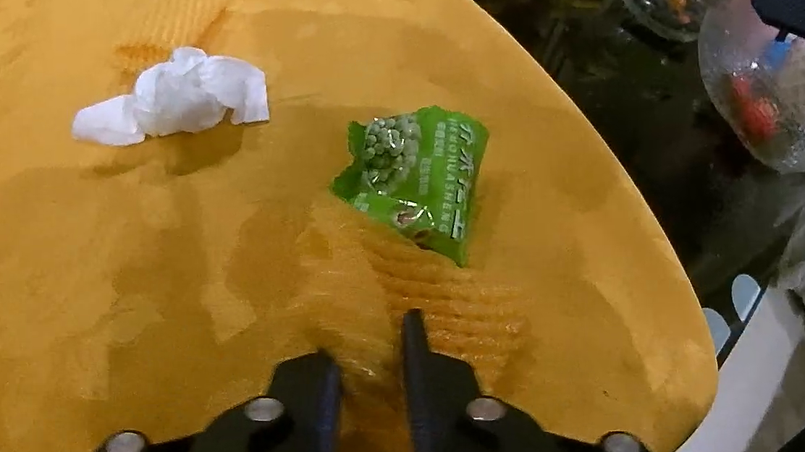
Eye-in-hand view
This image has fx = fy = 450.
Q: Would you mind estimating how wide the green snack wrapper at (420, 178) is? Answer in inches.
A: 1.8 in
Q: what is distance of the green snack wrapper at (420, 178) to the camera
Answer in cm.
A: 14.9 cm
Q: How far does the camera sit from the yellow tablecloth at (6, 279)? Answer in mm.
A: 120 mm
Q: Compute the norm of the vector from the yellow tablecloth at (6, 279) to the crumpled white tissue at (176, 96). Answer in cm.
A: 9.5 cm
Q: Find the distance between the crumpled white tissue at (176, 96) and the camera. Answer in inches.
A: 6.1 in
